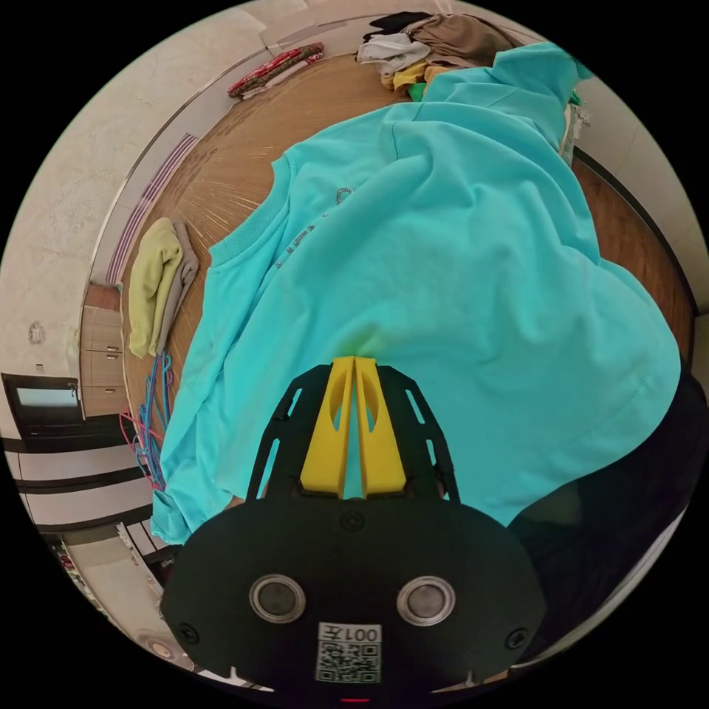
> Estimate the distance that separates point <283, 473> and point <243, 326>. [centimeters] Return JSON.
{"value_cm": 21}
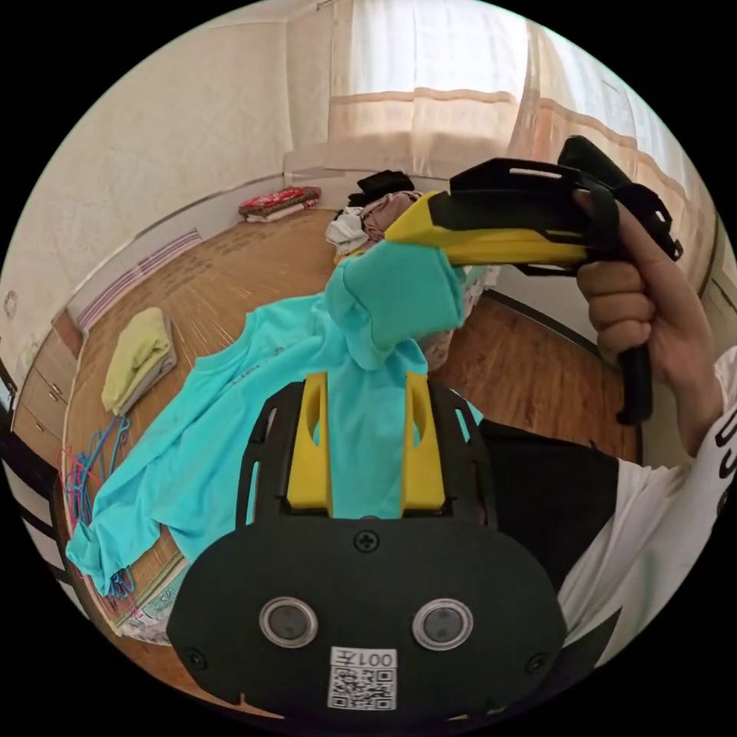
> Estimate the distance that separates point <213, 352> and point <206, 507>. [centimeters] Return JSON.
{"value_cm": 35}
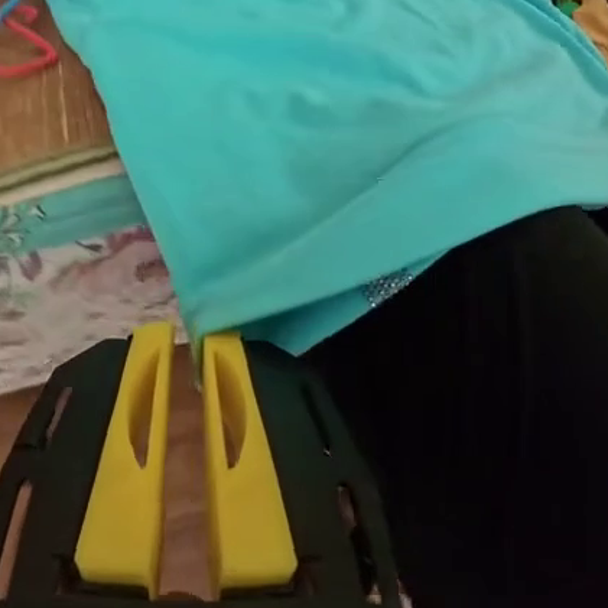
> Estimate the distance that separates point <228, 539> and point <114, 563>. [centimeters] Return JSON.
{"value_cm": 2}
